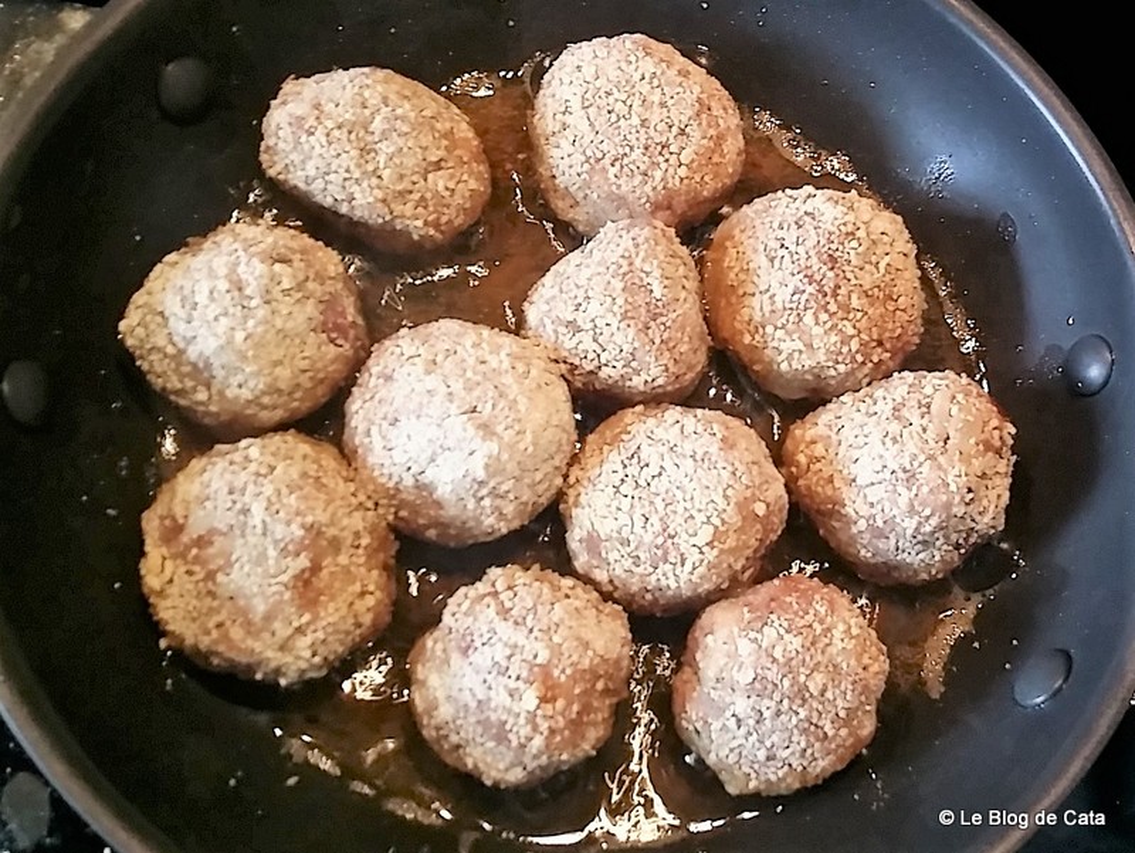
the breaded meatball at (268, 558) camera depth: 40.0 cm.
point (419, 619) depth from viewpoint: 42.8 cm.
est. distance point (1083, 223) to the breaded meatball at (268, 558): 20.5 cm.
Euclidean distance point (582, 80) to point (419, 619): 13.7 cm.
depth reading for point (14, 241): 39.5 cm.
